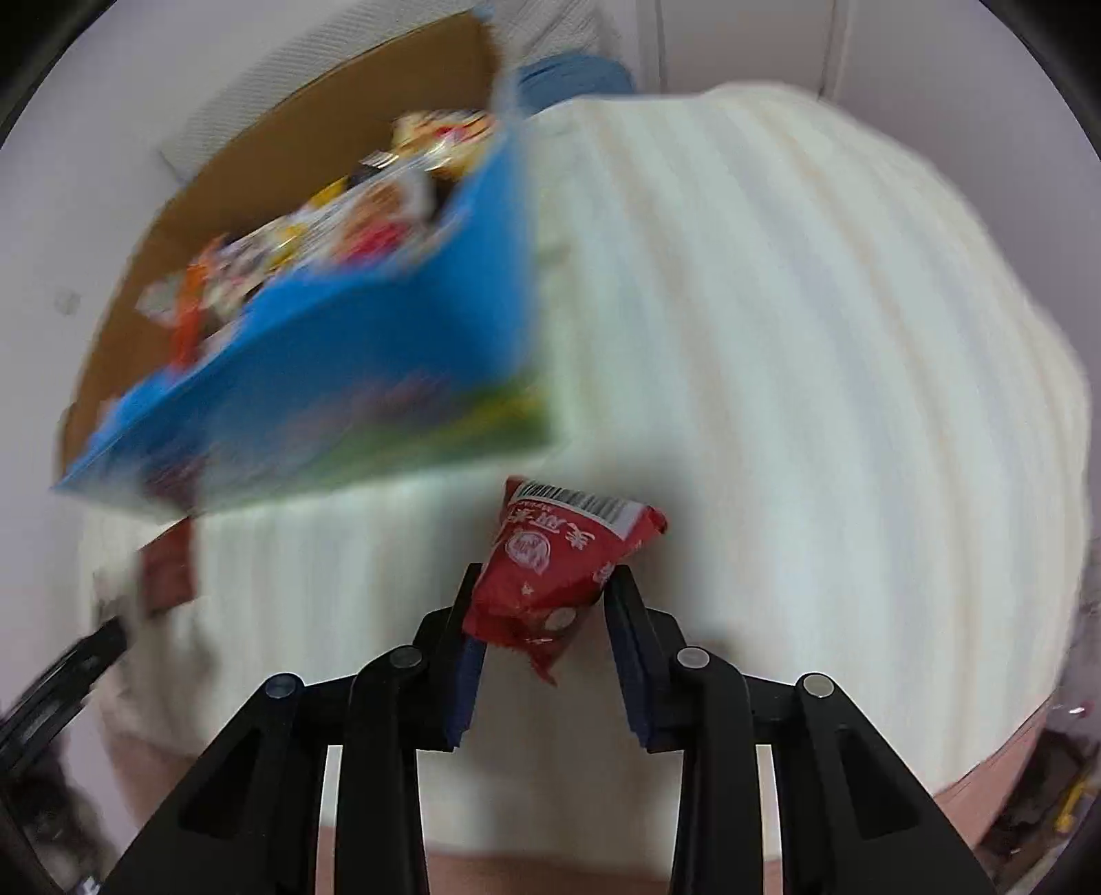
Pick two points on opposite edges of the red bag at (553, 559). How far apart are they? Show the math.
Actual size ≈ 4.4 cm
Endpoints: (503, 645), (592, 495)
Apparent size = √((592 − 503)² + (645 − 495)²) = 174 px
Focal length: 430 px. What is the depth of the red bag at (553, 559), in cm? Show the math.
Distance from the camera = focal length × actual size / apparent size = 430 × 4.4 / 174 = 10.9 cm
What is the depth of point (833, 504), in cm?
12.2
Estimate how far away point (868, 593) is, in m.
0.112
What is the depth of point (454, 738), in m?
0.067
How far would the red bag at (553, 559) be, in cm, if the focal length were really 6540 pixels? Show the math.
Distance from the camera = focal length × actual size / apparent size = 6540 × 4.4 / 174 = 165.4 cm
